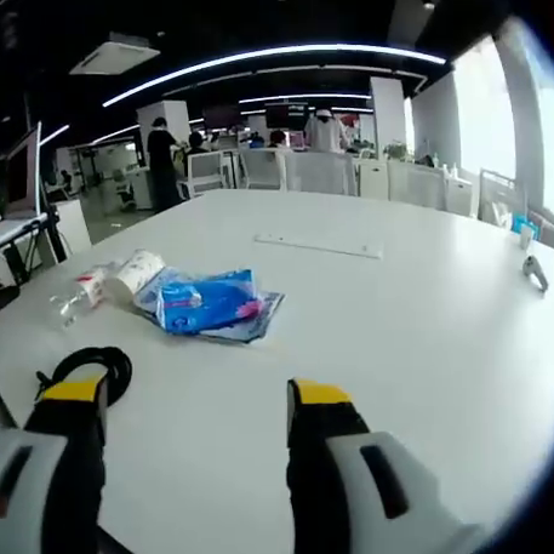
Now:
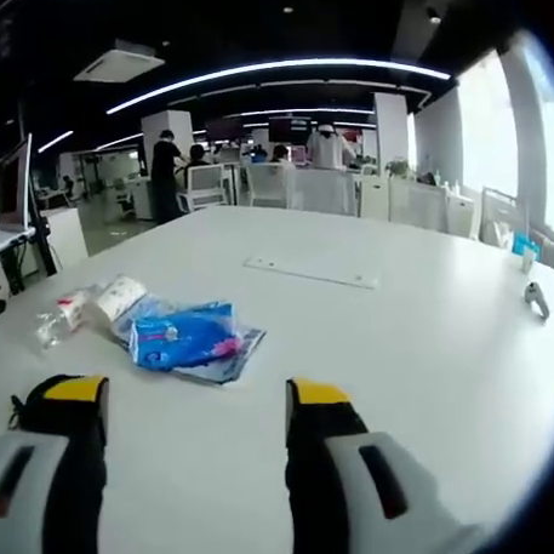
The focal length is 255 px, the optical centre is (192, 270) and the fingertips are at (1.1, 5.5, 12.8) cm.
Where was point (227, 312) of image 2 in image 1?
[247, 277]
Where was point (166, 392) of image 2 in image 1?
[192, 355]
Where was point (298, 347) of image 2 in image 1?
[312, 314]
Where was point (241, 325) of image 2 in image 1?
[261, 290]
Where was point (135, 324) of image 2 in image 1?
[161, 291]
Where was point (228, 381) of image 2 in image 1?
[255, 339]
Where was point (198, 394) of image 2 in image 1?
[223, 355]
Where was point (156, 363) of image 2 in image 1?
[184, 327]
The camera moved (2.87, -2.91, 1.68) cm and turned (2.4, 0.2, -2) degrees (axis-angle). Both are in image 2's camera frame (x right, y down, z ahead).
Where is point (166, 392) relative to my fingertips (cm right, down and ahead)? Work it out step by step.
Same point in image 1: (192, 355)
Lens distortion: too large to triangulate
Depth ≈ 27.3 cm
Right of the camera ≈ -3.0 cm
Down from the camera ≈ 14.2 cm
Offset = (right, down, depth) - fingertips = (-3.0, 14.2, 27.3) - (1.1, 5.5, 12.8) = (-4.1, 8.7, 14.5) cm
Would the fingertips close on that exact spot? no
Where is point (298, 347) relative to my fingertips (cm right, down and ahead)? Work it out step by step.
Same point in image 1: (312, 314)
Lens distortion: too large to triangulate
Depth ≈ 31.1 cm
Right of the camera ≈ 14.4 cm
Down from the camera ≈ 10.3 cm
Offset = (right, down, depth) - fingertips = (14.4, 10.3, 31.1) - (1.1, 5.5, 12.8) = (13.3, 4.8, 18.3) cm
Would the fingertips close on that exact spot? no
